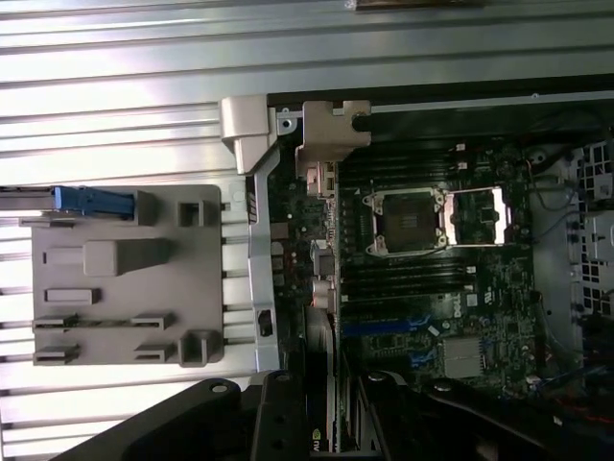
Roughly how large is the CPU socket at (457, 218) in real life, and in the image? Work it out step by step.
Physical span ≈ 13.9 cm
Edge pixels: (372, 225), (509, 214)
Apparent span = √((509 - 372)² + (225 - 214)²) = 137 px
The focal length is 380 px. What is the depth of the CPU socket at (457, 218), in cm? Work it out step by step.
Distance = focal length · physical span / apparent span = 380 · 13.9 / 137 = 38.6 cm
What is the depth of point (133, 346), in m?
0.44
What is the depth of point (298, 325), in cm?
43.0
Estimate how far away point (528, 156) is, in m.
0.44
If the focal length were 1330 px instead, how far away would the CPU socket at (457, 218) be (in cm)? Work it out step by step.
Distance = focal length · physical span / apparent span = 1330 · 13.9 / 137 = 134.9 cm
